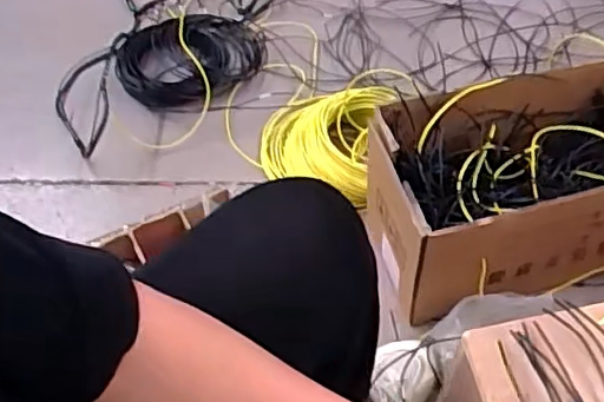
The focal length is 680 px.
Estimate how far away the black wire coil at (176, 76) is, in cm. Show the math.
Endpoints: (119, 82), (262, 38)
Physical size: about 27.8 cm
Apparent size = sqrt((262 - 119)^2 + (82 - 38)^2) = 150 px
Depth = focal length * physical size / apparent size = 680 * 27.8 / 150 = 126.0 cm
